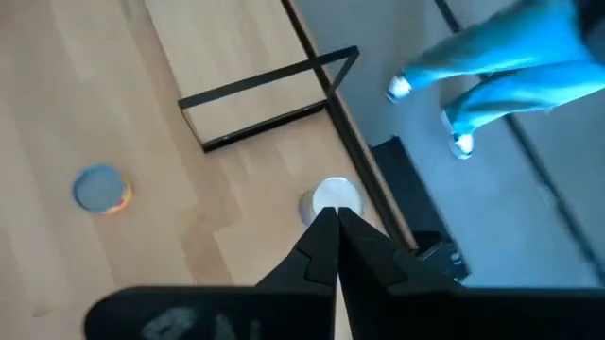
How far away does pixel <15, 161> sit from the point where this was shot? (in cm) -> 41.3 centimetres
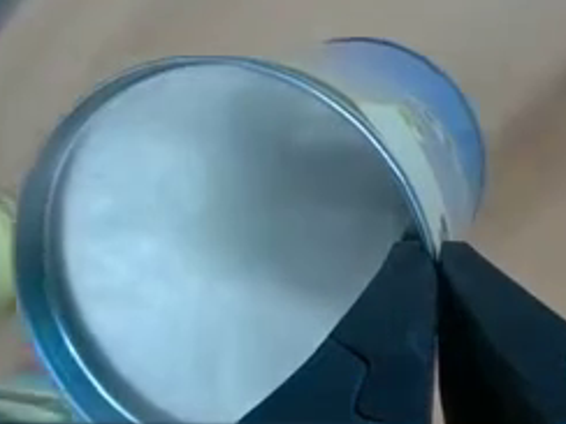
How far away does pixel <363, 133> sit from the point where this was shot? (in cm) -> 11.0 centimetres
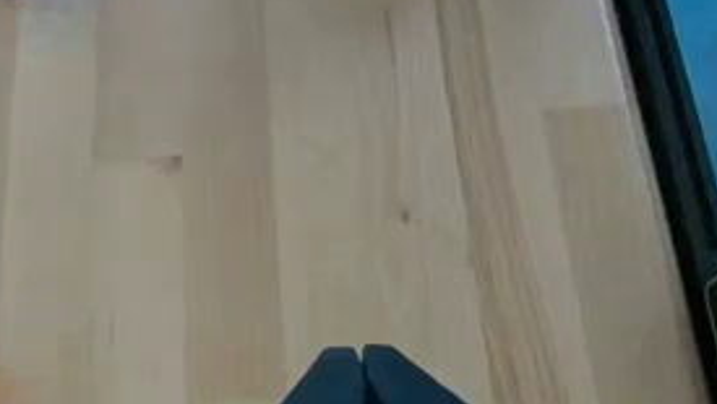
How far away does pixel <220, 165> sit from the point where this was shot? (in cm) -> 43.6 centimetres
